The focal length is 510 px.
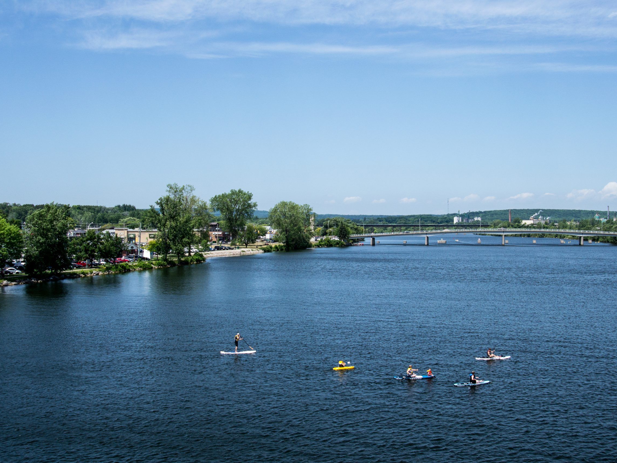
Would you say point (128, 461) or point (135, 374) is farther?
point (135, 374)

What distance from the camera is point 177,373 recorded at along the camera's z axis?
4546cm

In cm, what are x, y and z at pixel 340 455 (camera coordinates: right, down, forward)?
(199, 1376, 3155)

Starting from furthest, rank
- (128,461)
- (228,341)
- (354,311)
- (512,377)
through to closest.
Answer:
(354,311), (228,341), (512,377), (128,461)

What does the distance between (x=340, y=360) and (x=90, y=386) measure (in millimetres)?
21707

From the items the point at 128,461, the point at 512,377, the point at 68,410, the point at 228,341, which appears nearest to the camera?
the point at 128,461

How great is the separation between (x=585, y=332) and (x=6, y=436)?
5822 centimetres

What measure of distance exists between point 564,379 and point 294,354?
24.1 m

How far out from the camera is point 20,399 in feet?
129

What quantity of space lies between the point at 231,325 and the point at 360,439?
109 feet

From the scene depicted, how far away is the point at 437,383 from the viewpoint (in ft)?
140

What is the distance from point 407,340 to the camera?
55568 mm

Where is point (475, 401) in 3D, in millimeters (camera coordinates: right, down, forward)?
(12764, 13039, 39307)

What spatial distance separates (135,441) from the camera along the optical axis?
109ft

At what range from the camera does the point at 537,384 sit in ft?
140

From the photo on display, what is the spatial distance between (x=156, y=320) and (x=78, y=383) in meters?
24.3

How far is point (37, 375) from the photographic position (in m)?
44.5

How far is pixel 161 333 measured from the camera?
59.5 meters

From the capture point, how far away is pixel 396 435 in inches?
1341

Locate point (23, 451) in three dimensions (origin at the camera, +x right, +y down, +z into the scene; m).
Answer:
(-17.56, 13.54, 31.80)

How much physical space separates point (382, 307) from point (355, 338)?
20.0 metres

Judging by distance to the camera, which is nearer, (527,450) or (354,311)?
(527,450)
